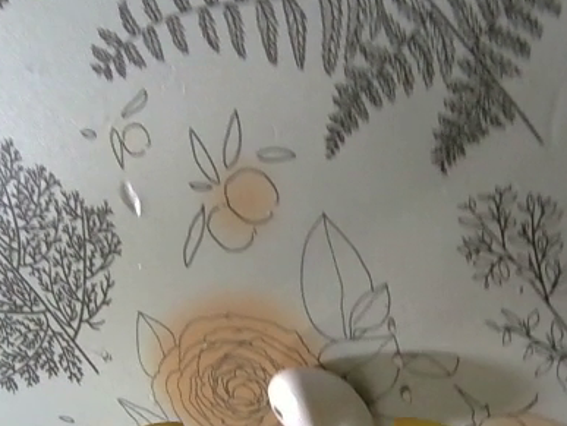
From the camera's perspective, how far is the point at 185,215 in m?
0.11

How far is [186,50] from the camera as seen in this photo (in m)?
0.10

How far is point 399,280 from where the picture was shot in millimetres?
106

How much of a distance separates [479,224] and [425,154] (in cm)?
1.6

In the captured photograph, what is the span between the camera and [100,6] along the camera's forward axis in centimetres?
10.2

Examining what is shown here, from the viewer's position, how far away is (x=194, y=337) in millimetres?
120

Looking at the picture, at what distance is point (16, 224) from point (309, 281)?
0.06 m

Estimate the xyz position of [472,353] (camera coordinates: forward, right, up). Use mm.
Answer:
(107, 36, -26)

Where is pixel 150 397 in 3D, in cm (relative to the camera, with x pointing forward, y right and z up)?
(12.8, -3.0, -4.2)

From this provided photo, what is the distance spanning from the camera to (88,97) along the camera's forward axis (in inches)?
4.27

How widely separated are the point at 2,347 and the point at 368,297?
88 millimetres

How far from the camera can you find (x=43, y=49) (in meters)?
0.11

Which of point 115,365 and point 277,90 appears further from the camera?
point 115,365

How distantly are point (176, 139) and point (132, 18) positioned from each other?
0.89 inches

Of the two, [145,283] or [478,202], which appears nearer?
[478,202]

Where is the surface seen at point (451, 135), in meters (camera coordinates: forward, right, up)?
(0.096, 0.028, 0.013)

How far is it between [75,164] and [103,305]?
31mm

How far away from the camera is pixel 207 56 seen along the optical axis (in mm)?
101

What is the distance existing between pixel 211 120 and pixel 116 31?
2.3 cm

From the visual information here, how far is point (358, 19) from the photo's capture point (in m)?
0.09

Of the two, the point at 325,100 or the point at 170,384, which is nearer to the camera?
the point at 325,100
